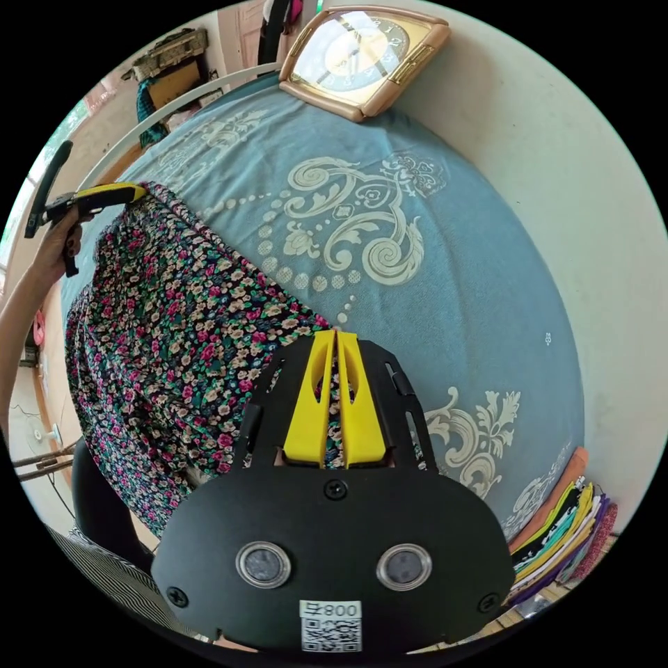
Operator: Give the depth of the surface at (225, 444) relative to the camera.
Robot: 20.1 centimeters.
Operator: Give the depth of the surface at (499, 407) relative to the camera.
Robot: 24.0 centimeters.
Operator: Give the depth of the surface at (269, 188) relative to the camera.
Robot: 23.8 centimeters.
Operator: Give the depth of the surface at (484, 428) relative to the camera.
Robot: 23.6 centimeters.
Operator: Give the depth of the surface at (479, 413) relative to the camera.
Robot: 23.7 centimeters.
